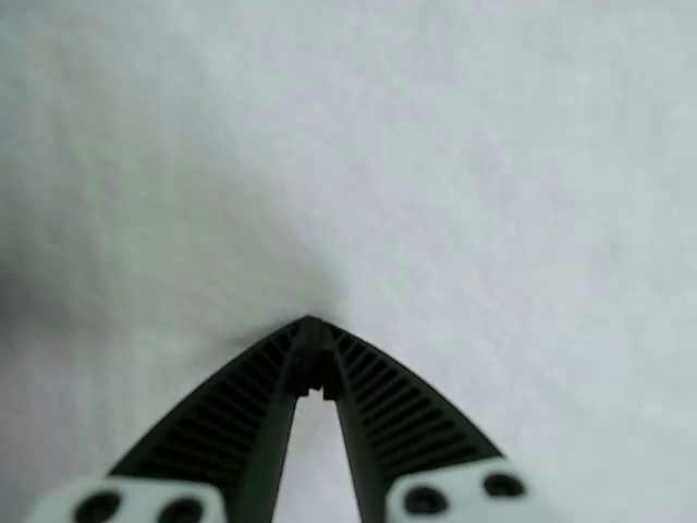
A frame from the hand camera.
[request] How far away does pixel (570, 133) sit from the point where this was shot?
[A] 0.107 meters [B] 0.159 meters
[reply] A
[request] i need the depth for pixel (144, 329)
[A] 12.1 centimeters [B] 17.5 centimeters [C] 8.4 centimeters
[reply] A
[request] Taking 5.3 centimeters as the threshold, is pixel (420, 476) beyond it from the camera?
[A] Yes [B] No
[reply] A
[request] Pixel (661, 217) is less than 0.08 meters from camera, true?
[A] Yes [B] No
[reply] B
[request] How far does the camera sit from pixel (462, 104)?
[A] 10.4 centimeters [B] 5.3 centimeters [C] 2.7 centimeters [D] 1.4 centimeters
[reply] A
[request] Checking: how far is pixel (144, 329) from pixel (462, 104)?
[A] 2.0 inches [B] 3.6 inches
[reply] B
